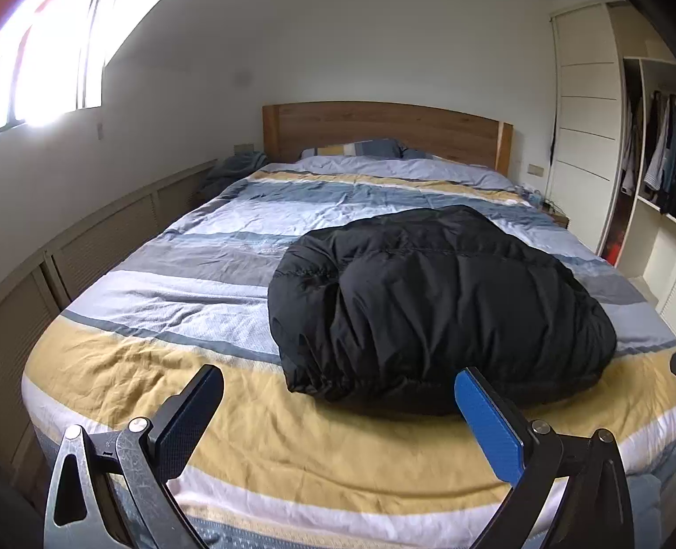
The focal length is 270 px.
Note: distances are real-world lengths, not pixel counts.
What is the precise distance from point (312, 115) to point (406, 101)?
26.65 inches

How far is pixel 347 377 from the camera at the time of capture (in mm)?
257

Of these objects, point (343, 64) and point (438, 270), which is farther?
point (343, 64)

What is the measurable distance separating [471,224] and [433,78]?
181.7cm

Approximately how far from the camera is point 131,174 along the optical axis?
42.21 inches

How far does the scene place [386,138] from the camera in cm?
173.7

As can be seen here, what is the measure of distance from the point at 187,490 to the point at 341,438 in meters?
0.189

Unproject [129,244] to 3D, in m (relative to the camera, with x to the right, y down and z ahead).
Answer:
(-1.133, -0.178, 1.156)

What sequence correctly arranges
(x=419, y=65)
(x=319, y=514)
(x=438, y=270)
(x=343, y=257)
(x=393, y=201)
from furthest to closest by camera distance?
(x=419, y=65) > (x=393, y=201) > (x=343, y=257) > (x=438, y=270) > (x=319, y=514)

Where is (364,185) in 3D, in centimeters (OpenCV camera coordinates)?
(12.8, -42.8, 126.1)

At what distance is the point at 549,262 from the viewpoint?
32.8 cm

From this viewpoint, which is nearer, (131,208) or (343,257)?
(343,257)

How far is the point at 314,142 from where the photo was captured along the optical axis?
1.793 meters

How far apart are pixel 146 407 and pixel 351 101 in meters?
1.986

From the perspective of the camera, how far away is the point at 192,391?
8.2 cm

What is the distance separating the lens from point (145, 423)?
0.195ft

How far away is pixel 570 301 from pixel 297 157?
191.5 centimetres

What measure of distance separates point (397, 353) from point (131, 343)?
0.424m

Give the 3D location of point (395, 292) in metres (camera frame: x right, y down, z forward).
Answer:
(0.060, 0.019, 0.282)

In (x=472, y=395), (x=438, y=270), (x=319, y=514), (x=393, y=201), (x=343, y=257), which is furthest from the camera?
(x=393, y=201)

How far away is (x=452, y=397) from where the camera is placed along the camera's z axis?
24.9cm

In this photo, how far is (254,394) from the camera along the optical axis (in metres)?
0.310

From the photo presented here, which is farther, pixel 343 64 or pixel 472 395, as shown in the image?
pixel 343 64
